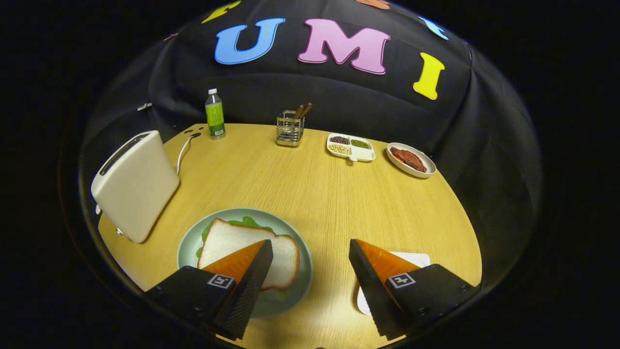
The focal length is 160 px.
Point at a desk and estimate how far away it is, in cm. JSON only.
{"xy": [329, 194], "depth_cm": 32.6}
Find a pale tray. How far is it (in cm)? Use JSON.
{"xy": [414, 257], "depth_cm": 20.9}
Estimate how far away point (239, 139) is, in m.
0.482
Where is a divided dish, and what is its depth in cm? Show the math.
Pixel: (351, 147)
Edge pixels: (326, 143), (375, 153)
Apparent size = sqrt((375 - 326)^2 + (153 - 143)^2) = 50 px
True size: about 15.8 cm
Distance from the camera = focal length * true size / apparent size = 160 * 15.8 / 50 = 50.6 cm
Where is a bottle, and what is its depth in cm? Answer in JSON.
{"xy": [214, 114], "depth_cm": 41.8}
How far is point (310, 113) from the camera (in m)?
0.599
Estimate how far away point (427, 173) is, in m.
0.400
